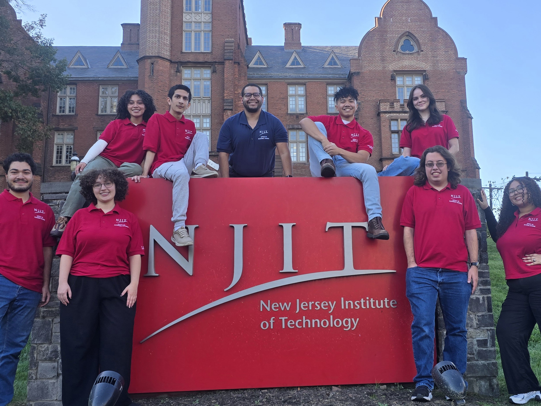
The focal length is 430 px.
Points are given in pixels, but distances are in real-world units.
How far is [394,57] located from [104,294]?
2333 centimetres

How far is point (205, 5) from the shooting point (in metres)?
24.0

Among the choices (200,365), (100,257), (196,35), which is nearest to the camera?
(100,257)

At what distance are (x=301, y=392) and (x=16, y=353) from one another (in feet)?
8.41

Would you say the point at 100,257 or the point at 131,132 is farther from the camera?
the point at 131,132

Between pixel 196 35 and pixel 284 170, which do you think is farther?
pixel 196 35

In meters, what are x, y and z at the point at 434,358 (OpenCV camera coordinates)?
(1.63, 1.55, 4.33)

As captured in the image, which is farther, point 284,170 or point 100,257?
point 284,170

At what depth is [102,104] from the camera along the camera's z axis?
82.5 ft

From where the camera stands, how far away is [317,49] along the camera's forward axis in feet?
93.1

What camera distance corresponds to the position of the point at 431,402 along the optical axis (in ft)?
12.2

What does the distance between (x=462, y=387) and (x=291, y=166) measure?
2.57 meters

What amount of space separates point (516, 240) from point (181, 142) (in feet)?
11.1

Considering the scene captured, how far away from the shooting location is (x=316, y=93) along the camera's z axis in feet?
81.6

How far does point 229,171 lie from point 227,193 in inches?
20.2

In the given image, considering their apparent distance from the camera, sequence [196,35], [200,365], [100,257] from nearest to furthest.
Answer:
[100,257] → [200,365] → [196,35]

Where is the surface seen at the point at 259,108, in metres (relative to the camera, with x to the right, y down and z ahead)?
(-0.12, -1.03, 4.74)

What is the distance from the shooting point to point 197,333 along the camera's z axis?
4.18 m

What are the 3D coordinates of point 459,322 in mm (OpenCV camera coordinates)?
(1664, 1052, 3842)

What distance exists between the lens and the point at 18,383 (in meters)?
5.14

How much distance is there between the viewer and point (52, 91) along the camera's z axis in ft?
76.2

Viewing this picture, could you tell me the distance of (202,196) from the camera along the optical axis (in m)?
4.37

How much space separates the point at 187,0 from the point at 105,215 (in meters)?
23.4
